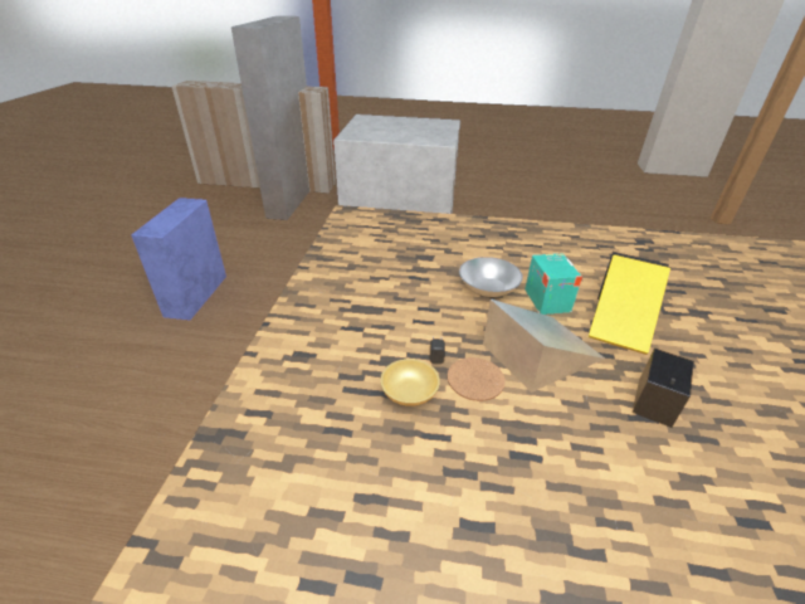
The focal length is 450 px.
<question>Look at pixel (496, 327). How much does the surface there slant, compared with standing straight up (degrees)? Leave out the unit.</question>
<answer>0</answer>
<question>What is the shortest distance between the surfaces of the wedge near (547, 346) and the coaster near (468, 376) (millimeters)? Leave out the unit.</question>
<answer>14</answer>
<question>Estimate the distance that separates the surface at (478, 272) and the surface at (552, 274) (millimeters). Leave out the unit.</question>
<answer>169</answer>
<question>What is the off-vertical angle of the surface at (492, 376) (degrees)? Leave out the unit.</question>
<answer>90</answer>
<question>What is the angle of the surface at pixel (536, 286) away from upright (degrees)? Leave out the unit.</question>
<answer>0</answer>
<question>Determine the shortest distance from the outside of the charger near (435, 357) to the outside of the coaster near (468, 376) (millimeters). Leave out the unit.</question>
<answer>13</answer>
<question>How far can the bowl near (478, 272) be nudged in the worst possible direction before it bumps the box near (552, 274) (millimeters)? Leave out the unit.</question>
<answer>10</answer>
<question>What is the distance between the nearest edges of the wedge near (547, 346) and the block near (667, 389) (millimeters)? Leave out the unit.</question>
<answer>58</answer>
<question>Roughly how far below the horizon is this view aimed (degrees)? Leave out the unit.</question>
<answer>37</answer>
